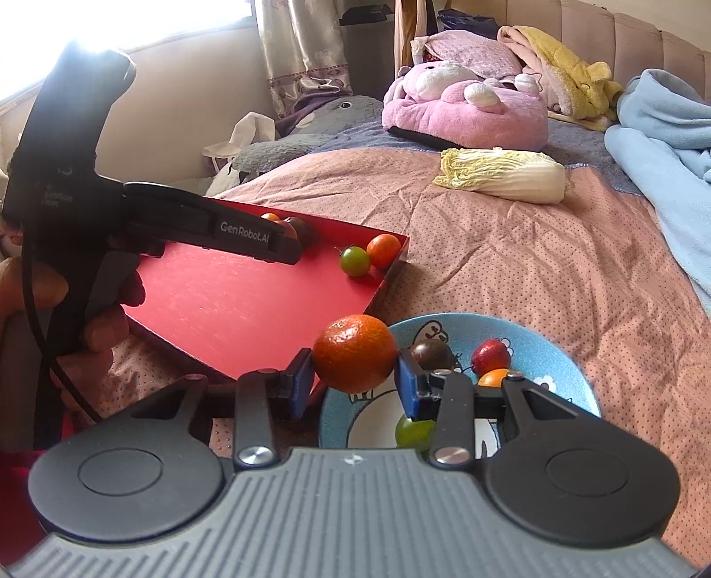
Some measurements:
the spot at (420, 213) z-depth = 44.2 cm
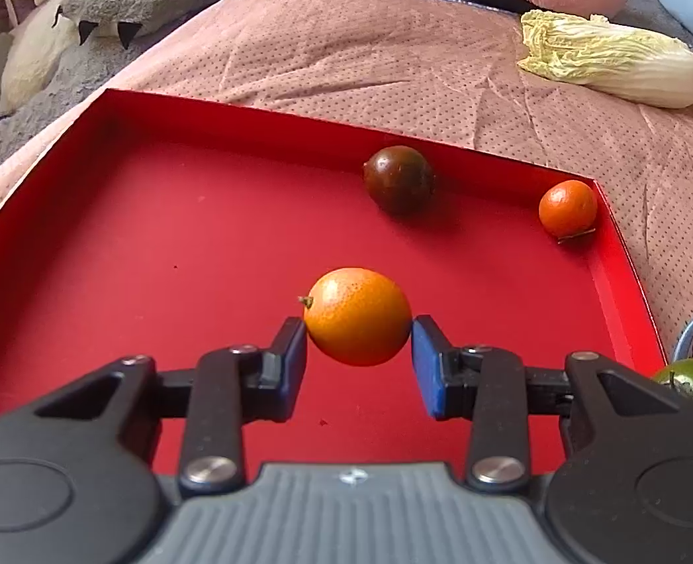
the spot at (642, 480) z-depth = 5.7 cm
